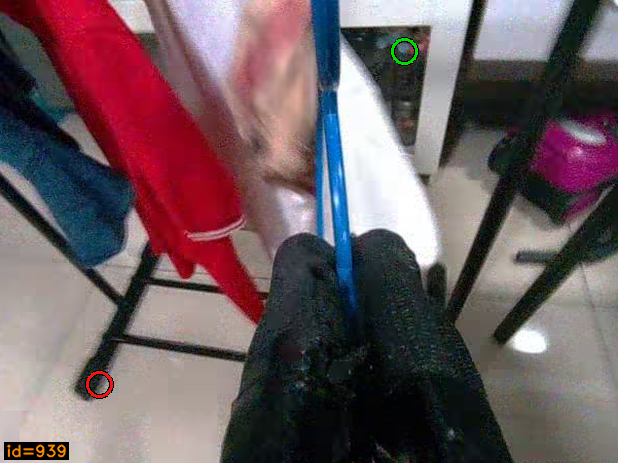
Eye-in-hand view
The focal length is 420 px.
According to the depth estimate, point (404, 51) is 33.3 inches from the camera.
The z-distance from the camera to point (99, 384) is 30.3 inches.
